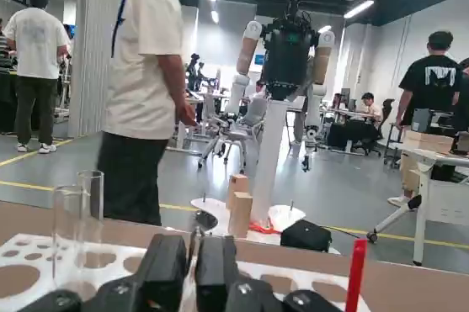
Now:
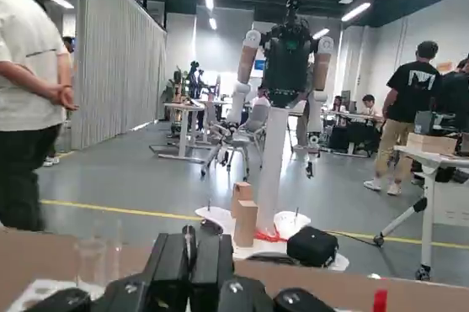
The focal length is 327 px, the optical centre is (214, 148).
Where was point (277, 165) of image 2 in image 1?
[274, 158]
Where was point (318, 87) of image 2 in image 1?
[317, 80]
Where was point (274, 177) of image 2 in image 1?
[270, 171]
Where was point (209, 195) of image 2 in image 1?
[205, 187]
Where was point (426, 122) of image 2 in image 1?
[424, 120]
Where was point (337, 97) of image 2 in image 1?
[336, 95]
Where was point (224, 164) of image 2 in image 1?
[221, 155]
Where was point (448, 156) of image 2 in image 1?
[444, 153]
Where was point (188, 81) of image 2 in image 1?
[188, 74]
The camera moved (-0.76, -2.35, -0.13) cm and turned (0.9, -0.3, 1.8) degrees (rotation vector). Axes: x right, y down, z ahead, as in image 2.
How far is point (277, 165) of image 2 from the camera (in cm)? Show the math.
Same point in image 1: (274, 158)
Lens distortion: small
With the camera's turn undone = (274, 158) rotated by (-0.9, 0.3, -1.8) degrees = (276, 161)
Shift in y = 161 − 165 = -4 px, too small to triangulate
Depth by eye ≈ 199.8 cm
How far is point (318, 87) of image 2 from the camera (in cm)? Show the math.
Same point in image 1: (317, 80)
Lens distortion: small
With the camera's turn undone = (317, 80) rotated by (-0.9, 0.3, -1.8) degrees = (316, 82)
Shift in y = 82 − 87 = -5 px, too small to triangulate
Depth by eye ≈ 191.8 cm
